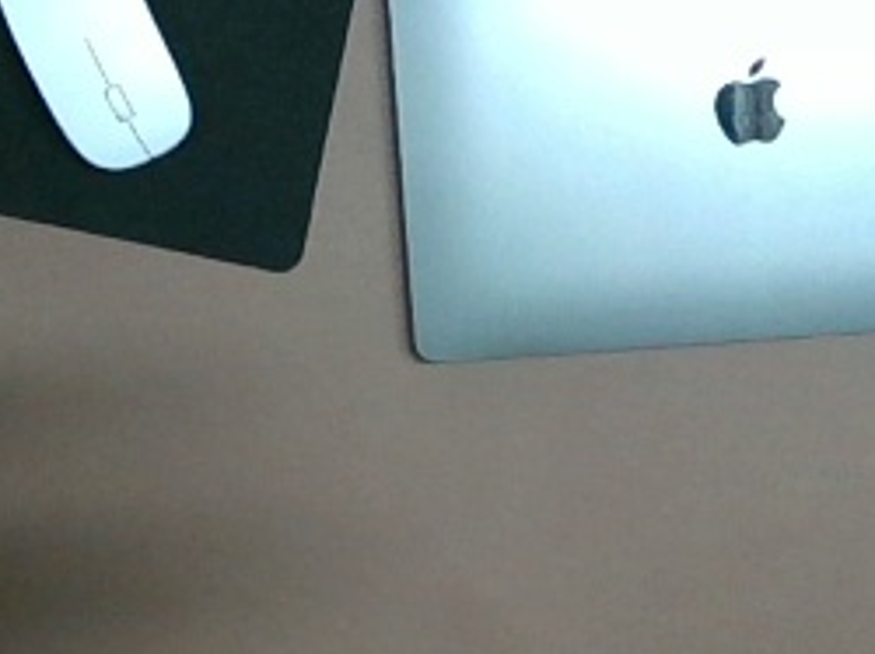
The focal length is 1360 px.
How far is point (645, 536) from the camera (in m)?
0.614
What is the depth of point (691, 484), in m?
0.611
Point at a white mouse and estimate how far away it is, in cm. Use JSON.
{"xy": [75, 8], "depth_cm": 57.0}
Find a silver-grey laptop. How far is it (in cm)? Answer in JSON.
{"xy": [764, 96], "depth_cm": 58.6}
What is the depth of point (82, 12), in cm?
57.0
